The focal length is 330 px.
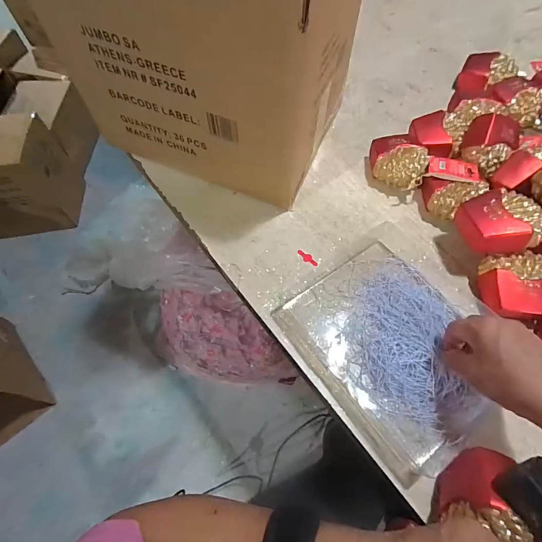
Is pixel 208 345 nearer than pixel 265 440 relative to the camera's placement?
Yes

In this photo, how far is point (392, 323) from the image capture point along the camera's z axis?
1.175ft

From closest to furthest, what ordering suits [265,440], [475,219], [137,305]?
[475,219]
[265,440]
[137,305]

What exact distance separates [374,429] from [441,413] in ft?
0.217

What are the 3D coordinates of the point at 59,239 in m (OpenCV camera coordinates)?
(-0.738, -0.110, 1.139)

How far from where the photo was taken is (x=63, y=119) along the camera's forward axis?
1275mm

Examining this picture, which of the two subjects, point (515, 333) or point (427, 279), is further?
point (427, 279)

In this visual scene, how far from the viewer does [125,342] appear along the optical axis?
1054mm

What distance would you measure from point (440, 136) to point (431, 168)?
0.235 ft

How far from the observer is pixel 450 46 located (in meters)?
0.634

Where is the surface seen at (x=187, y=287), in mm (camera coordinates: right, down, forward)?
(-210, 42, 822)

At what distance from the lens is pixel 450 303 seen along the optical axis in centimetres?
37.2

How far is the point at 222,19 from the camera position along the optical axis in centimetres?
34.6

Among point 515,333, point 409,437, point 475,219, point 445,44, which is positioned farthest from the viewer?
point 445,44

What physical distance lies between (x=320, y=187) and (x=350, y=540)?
398 millimetres

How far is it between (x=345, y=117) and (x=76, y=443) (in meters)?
1.112

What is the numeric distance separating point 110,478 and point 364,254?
99.2 cm

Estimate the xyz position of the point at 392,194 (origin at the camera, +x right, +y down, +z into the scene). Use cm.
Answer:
(17.4, -11.0, 46.5)

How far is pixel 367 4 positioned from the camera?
0.744 meters

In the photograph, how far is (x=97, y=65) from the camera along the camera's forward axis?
15.42 inches

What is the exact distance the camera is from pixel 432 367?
333mm

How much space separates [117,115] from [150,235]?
1.448 ft

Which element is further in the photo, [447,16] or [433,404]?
[447,16]
